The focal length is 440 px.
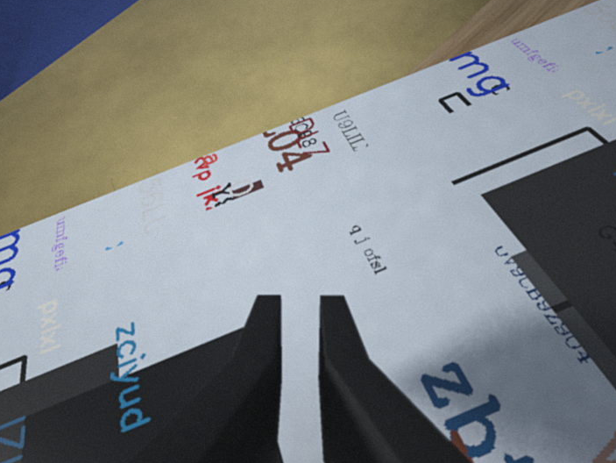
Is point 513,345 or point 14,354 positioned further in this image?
point 14,354

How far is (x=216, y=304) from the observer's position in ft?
0.447

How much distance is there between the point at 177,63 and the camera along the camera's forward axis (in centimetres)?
22.9

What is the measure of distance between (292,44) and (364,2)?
46mm

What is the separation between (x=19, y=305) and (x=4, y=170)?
0.085 m

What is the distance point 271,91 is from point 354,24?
0.059 metres

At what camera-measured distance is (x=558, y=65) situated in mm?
167

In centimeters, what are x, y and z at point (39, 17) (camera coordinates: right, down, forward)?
(-118.6, -94.4, 194.9)

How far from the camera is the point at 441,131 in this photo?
0.524 ft

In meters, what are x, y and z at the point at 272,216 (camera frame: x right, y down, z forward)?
(-0.012, -0.005, 0.153)

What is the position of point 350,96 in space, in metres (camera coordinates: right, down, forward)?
(0.018, -0.056, 0.183)

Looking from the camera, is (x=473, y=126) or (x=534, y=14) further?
(x=534, y=14)

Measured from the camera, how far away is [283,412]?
0.370 ft

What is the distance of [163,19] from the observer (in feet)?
0.862

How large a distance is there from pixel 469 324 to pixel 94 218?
0.140 m

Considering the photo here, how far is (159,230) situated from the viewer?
0.525ft

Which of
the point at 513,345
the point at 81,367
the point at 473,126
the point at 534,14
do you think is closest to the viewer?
the point at 513,345

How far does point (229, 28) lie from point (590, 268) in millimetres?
209

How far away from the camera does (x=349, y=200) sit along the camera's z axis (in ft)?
0.491

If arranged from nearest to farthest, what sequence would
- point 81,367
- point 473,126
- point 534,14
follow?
1. point 81,367
2. point 473,126
3. point 534,14

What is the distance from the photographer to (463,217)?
0.447 feet

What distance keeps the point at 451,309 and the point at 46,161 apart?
0.187 meters
